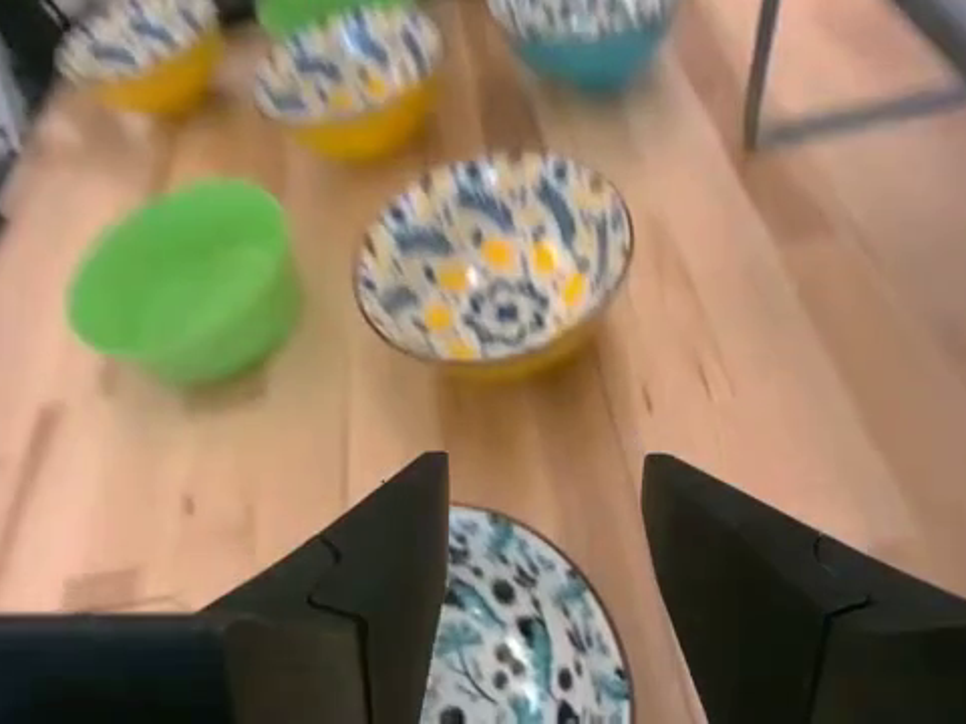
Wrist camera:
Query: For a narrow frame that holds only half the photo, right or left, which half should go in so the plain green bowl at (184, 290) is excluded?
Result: right
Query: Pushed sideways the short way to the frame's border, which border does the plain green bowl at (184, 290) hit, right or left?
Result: left
